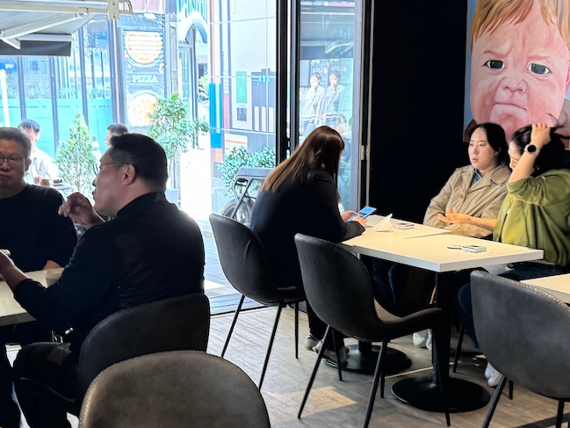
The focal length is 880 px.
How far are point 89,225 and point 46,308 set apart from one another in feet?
3.87

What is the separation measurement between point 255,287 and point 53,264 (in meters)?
1.11

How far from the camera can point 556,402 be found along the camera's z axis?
441cm

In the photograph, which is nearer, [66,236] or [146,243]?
[146,243]

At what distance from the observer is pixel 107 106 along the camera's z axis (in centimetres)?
1347

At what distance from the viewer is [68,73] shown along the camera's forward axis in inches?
528

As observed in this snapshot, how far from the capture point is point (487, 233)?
4.88 m

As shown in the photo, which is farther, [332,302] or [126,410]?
[332,302]

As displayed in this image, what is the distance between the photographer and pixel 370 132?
5.72 m

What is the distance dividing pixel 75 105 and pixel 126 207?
1115 cm

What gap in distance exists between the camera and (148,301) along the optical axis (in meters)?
2.82

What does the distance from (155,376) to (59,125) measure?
11.7m

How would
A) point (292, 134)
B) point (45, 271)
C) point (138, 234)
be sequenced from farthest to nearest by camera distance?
point (292, 134), point (45, 271), point (138, 234)

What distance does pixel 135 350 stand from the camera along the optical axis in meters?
2.55

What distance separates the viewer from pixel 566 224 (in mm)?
4765

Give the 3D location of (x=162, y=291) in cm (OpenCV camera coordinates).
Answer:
(-40, 25, 283)

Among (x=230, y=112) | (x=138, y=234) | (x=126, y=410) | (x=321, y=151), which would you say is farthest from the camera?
(x=230, y=112)

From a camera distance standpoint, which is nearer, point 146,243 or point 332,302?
point 146,243

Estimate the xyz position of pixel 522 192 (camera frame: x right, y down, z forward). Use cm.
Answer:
(124, -11, 467)

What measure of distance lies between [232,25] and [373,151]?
7.50 metres

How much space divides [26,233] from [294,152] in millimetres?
1395

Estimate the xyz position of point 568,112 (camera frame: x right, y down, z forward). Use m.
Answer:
(1.64, -0.58, 5.21)

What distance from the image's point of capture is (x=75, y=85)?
44.1ft
